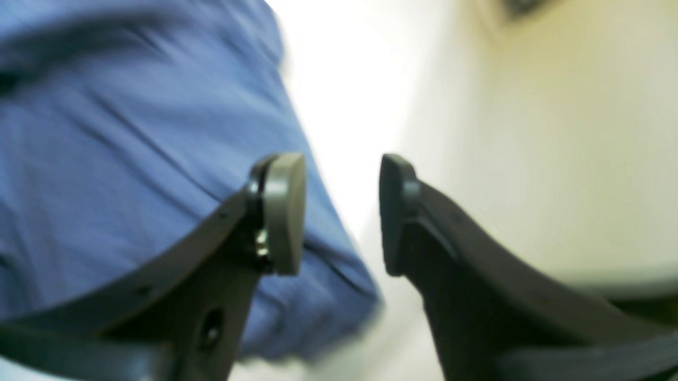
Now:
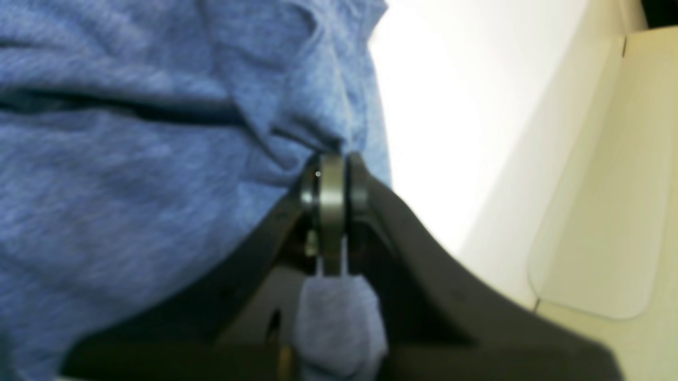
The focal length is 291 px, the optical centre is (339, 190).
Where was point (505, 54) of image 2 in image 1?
[389, 73]
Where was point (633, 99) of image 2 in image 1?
[502, 94]
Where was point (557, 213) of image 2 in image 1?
[458, 170]
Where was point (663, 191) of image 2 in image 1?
[520, 142]
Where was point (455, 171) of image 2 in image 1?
[366, 137]
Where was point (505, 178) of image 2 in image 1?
[406, 144]
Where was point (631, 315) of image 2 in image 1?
[507, 216]
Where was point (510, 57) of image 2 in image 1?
[394, 75]
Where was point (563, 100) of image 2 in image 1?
[445, 99]
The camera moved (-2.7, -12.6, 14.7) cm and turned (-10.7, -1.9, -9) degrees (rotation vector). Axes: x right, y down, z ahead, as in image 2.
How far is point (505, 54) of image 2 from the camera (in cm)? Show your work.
In image 1: (389, 73)
Lens distortion: small
Without the rotation = (389, 73) rotated by (10.7, 1.9, 9) degrees = (429, 14)
Shift in x = 429 - 505 = -76 px
Pixels from centre = 429 - 339 = 90 px
Depth = (focal length · move right - pixels from centre · move ahead) / shift = (291 · (-2.7) - 90 · 14.7) / (-76) = (-785.7 - 1323) / (-76) = -2108.7 / (-76) = 27.7 cm
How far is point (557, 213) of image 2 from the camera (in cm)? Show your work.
In image 1: (458, 170)
Lens distortion: small
Without the rotation = (458, 170) rotated by (10.7, 1.9, 9) degrees = (479, 134)
Shift in y = 134 - 213 = -79 px
Pixels from centre = 134 - 190 = -56 px
Depth = (focal length · move down - pixels from centre · move ahead) / shift = (291 · (-12.6) - (-56) · 14.7) / (-79) = (-3666.6 - (-823.2)) / (-79) = -2843.4 / (-79) = 36.0 cm
